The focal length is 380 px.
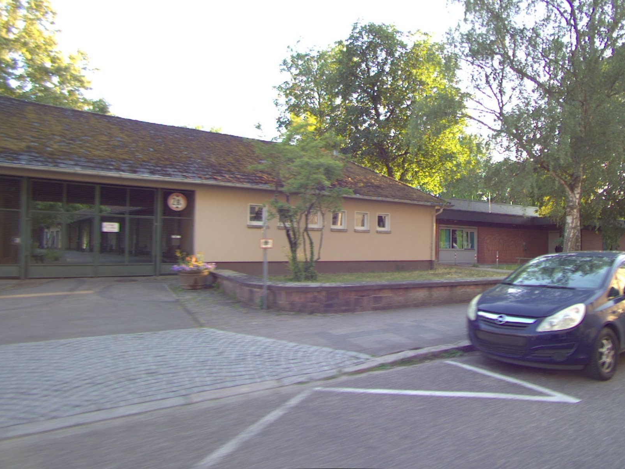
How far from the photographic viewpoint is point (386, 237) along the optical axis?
17938 millimetres

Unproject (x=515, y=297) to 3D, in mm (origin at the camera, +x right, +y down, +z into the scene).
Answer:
(2547, 755, 4652)

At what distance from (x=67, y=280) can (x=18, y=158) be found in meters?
3.53

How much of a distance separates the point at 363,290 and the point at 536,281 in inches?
145

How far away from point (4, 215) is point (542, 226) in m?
37.7

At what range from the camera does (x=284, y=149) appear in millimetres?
11677

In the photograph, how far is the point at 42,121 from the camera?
14145 millimetres

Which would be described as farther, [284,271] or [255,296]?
[284,271]

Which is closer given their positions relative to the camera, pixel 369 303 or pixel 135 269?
pixel 369 303

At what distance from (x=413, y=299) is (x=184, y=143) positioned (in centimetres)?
1167

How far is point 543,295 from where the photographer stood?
4.48 metres

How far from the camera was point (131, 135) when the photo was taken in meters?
15.4

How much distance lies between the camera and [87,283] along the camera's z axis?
1079 cm

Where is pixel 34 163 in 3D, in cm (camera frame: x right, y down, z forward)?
(-777, -191, 1140)

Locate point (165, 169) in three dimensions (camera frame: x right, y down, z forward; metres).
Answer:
(-4.91, -2.11, 13.33)

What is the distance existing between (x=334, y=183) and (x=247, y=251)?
4813 mm

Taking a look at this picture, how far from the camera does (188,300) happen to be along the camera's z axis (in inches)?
341

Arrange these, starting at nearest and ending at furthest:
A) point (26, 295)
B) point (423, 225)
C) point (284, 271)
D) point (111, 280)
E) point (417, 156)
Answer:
point (26, 295) → point (111, 280) → point (284, 271) → point (423, 225) → point (417, 156)

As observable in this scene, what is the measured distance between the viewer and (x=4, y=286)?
9847 millimetres

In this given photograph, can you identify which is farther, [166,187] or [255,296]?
[166,187]

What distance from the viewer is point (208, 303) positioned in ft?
27.2

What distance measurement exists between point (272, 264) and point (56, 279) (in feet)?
22.5

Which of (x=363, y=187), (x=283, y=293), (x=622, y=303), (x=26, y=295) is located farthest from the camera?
(x=363, y=187)
